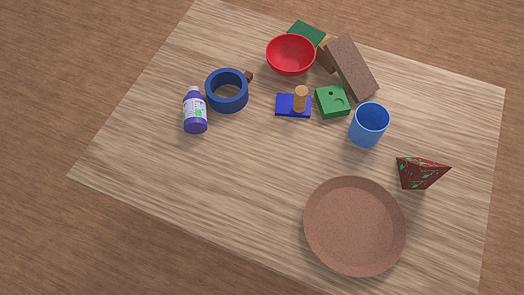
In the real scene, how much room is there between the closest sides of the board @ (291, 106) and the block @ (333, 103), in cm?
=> 1
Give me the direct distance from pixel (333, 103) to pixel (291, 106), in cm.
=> 10
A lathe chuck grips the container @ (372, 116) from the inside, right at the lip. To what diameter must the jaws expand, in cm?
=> 7
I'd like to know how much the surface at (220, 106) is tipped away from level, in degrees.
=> 90
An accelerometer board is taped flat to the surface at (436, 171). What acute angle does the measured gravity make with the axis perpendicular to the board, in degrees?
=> 90
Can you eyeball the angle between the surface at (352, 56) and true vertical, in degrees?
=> 63
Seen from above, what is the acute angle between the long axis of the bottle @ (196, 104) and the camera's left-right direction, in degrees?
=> 83
